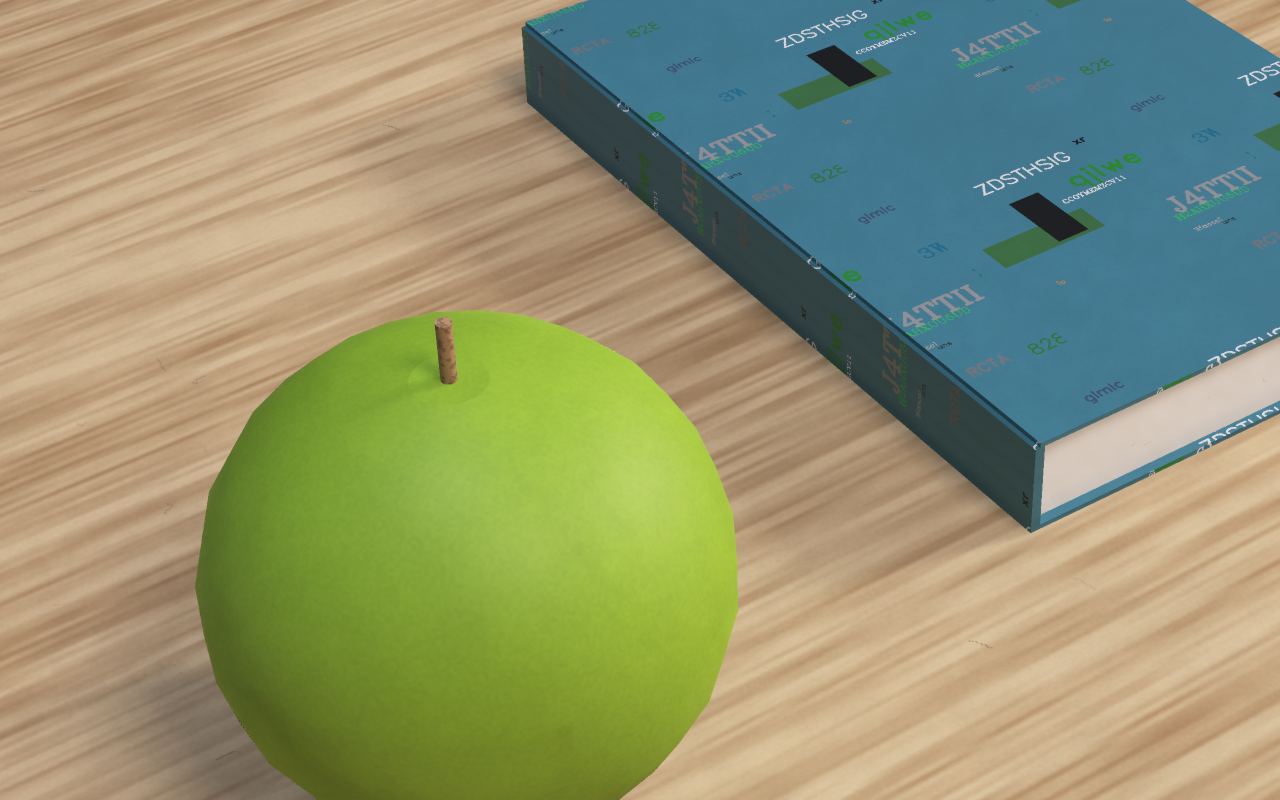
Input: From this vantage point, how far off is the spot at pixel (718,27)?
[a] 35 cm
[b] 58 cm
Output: b
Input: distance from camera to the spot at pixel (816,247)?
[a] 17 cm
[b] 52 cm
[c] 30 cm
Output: b
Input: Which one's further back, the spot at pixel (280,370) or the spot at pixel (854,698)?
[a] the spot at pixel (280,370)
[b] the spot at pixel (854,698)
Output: a
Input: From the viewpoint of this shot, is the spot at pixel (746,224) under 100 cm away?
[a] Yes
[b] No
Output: a
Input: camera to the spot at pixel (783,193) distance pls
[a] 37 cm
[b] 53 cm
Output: b
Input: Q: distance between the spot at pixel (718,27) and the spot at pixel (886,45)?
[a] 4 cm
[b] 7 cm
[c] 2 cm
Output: a
